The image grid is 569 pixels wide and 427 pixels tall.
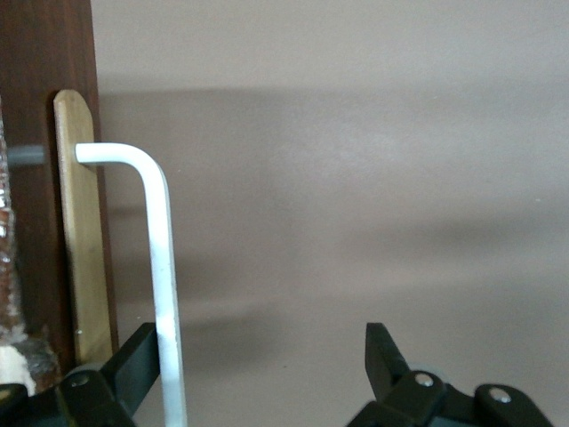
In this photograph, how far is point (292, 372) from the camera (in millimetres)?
292

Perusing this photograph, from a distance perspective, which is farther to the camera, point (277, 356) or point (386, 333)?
point (277, 356)

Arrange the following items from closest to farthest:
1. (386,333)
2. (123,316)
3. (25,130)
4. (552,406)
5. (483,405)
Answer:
(483,405)
(25,130)
(386,333)
(123,316)
(552,406)

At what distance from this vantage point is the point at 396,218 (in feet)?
0.983

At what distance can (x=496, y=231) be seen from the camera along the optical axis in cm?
30.9

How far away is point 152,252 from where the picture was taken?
13.3 cm

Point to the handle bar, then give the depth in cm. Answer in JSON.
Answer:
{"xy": [160, 258], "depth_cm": 13.3}

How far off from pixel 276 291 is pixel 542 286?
244mm

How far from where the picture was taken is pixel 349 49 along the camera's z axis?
294mm

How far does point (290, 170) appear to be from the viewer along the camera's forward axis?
0.951 ft

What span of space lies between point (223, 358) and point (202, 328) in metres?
0.031

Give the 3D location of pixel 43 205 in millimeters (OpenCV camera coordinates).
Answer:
(-90, -5, 126)

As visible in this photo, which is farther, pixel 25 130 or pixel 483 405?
pixel 25 130

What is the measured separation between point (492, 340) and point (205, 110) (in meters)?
0.322

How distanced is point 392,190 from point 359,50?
0.407 ft

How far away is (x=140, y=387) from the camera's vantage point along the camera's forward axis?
0.128 metres

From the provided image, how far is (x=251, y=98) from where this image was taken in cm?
28.6

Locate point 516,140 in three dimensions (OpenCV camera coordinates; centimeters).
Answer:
(20.7, -7.0, 31.0)
